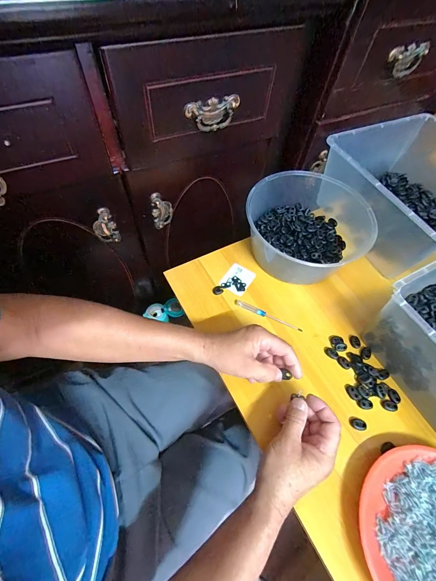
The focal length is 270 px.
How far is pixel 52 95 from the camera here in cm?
31.6

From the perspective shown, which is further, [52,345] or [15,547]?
[52,345]

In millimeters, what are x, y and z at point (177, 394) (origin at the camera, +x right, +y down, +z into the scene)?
(-74, 191, 491)

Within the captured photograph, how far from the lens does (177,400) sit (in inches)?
19.21

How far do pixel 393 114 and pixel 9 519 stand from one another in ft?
2.829

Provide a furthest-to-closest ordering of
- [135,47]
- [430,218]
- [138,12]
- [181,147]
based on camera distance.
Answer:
1. [430,218]
2. [181,147]
3. [135,47]
4. [138,12]

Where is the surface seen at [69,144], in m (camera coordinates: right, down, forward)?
(-0.201, -0.198, 0.363)

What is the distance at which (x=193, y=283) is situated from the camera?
19.65 inches

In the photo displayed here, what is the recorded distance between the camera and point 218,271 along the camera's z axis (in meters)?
0.516

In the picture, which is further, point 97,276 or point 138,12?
point 97,276

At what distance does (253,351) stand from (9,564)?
291 millimetres

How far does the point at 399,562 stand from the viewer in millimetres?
316

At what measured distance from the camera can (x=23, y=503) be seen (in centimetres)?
24.4

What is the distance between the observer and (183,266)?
1.684ft

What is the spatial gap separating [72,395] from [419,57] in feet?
2.702

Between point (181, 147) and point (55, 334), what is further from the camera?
point (181, 147)

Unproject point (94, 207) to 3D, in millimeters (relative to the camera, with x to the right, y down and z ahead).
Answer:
(-215, -145, 464)

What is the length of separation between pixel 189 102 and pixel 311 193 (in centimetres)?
33.7

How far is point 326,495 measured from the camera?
357 millimetres

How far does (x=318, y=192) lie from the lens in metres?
0.610

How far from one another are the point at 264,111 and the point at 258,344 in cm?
38.6

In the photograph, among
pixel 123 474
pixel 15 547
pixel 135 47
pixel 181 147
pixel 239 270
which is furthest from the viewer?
pixel 239 270

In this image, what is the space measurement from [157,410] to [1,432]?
25.7 cm
